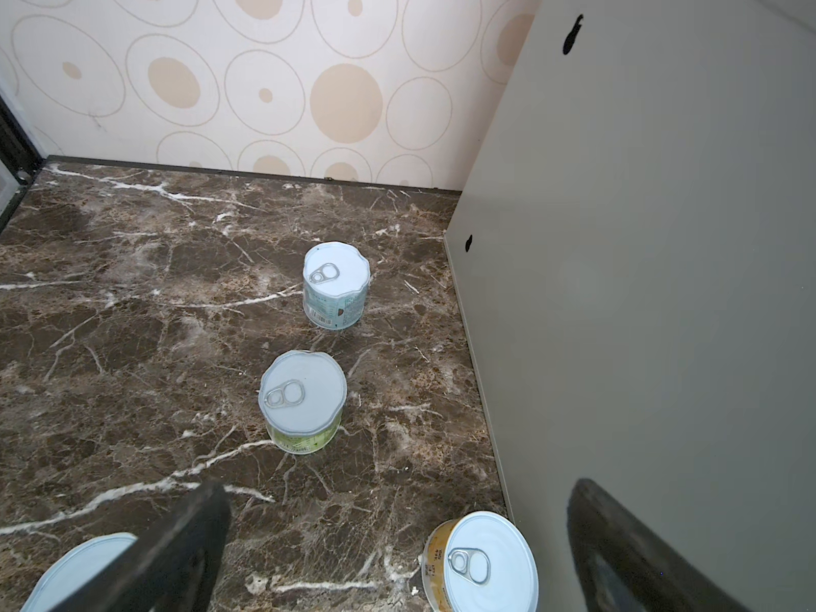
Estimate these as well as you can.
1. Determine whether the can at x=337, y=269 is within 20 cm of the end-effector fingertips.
No.
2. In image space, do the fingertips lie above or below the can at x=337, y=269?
Below.
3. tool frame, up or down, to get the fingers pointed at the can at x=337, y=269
Down.
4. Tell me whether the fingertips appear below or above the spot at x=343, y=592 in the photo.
Above.
